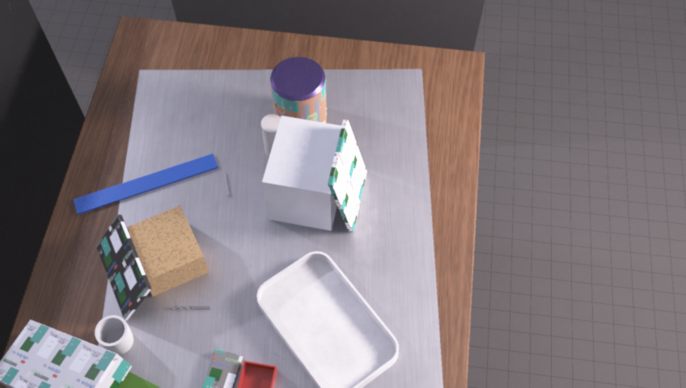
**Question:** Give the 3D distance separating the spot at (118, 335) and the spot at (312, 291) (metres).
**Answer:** Approx. 0.25 m.

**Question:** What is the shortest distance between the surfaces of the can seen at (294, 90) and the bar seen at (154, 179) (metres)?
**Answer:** Approx. 0.10 m.

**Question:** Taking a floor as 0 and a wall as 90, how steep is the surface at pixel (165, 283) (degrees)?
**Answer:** Approx. 90 degrees.

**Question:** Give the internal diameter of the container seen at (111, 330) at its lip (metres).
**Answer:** Approx. 0.03 m.

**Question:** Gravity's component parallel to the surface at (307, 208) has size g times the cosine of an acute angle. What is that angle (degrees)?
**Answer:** Approx. 0 degrees.

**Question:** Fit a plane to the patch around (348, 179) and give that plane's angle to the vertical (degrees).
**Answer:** Approx. 13 degrees.

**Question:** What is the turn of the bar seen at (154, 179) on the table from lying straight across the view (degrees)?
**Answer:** Approx. 22 degrees.

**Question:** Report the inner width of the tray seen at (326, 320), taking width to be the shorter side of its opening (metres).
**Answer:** Approx. 0.11 m.

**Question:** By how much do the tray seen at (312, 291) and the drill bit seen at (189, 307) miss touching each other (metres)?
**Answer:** Approx. 0.06 m.

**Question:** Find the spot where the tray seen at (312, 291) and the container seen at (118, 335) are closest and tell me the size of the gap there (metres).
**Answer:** Approx. 0.16 m.

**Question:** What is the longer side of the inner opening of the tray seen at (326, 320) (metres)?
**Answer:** Approx. 0.17 m.

